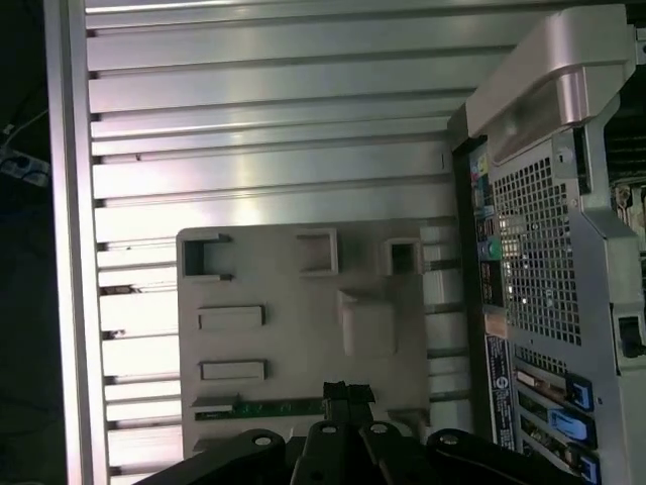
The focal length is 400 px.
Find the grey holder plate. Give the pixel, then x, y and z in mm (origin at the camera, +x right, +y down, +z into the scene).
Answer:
[292,332], at (-25, 73, 349)

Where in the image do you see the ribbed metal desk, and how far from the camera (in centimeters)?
(263, 110), 36.4 centimeters

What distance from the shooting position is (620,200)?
348 mm

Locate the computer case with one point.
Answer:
(545, 254)

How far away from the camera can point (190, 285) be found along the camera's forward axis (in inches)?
13.73

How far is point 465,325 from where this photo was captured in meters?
0.360

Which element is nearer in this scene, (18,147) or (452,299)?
(452,299)

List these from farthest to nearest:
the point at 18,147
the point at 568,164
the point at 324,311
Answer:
the point at 18,147 → the point at 324,311 → the point at 568,164

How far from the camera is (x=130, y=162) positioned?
36.3 centimetres

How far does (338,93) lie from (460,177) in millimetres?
134

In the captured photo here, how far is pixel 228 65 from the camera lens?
1.199 ft

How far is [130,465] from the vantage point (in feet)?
1.153

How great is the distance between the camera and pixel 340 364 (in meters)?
0.349

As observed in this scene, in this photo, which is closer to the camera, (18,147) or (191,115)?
(191,115)

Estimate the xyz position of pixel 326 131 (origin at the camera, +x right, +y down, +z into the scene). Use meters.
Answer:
(0.005, -0.106, 0.365)

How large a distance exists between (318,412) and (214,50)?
33.6cm

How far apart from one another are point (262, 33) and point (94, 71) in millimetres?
159

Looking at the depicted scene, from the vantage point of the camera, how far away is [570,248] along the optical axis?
0.731ft

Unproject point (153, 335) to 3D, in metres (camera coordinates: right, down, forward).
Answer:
(-0.149, 0.078, 0.355)

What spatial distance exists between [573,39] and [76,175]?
389mm
